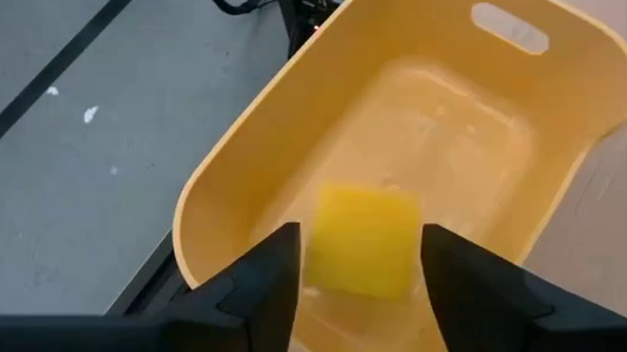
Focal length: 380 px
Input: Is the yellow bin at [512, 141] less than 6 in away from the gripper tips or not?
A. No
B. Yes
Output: B.
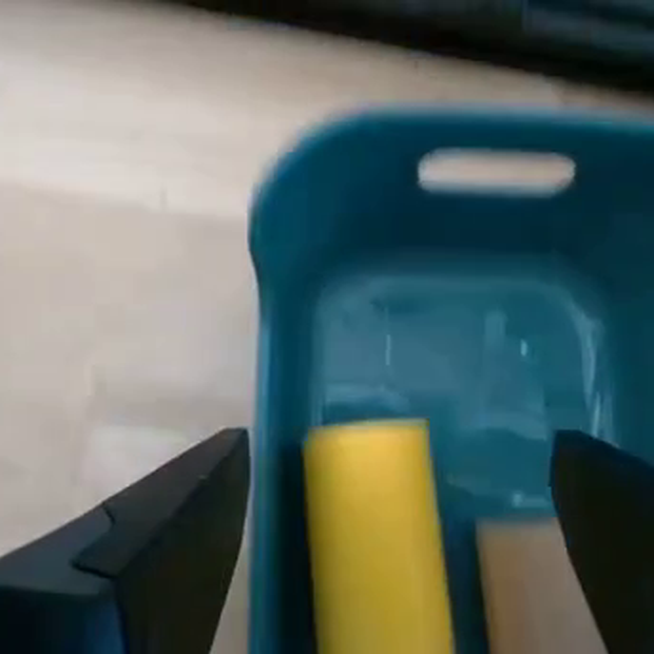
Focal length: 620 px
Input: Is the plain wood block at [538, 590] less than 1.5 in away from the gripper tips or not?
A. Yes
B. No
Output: B.
